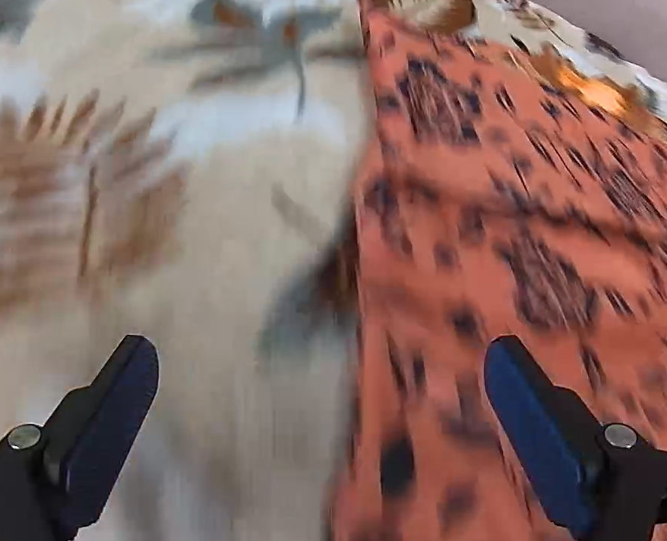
Is the surface at <651, 237> nearer the camera than the surface at <45, 205>, or is it the reverse? Answer in a sentence. Depth-wise, of the surface at <651, 237> and the surface at <45, 205>, the nearer is the surface at <45, 205>.
How far into the scene is the surface at <312, 356>, counting from the camera in centimetres? Answer in a sentence. The surface at <312, 356> sits 18.6cm from the camera.
Quick check: how far is the surface at <248, 20> from the surface at <481, 124> in centimetres? Answer in a sentence. The estimated distance from the surface at <481, 124> to the surface at <248, 20> is 18.5cm.
What's the spatial distance between the surface at <312, 356> and the surface at <175, 268> in centimetres? Answer in a sentence. From the surface at <312, 356> to the surface at <175, 268> it is 6.6cm.
How much distance lies between the surface at <651, 237> and the surface at <415, 371>, point to point in centimetres? Answer in a sentence. A straight line from the surface at <651, 237> to the surface at <415, 371> would be 24.0cm long.
Is the surface at <415, 371> in excess of 10cm from the lens? Yes or no? yes
Is the surface at <481, 124> more remote from the camera than the surface at <175, 268>? Yes or no? yes
